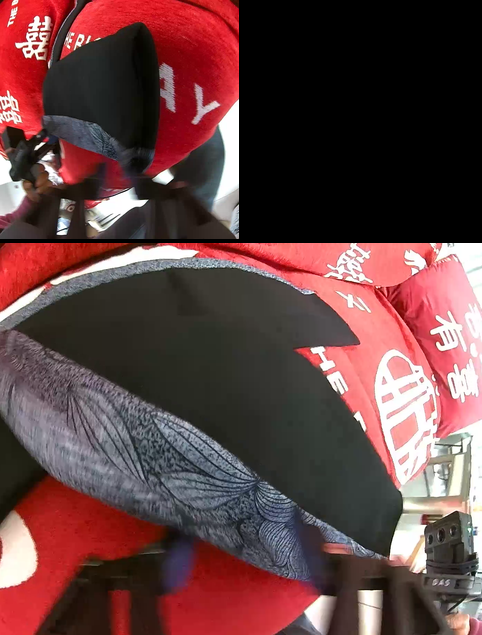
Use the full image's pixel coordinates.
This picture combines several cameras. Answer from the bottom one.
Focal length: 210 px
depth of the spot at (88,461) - 82 millimetres
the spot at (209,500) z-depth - 98 millimetres
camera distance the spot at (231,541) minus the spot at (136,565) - 44 millimetres
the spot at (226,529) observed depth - 104 millimetres
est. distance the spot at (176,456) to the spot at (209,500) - 27 millimetres
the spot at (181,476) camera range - 94 millimetres
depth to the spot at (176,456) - 91 millimetres
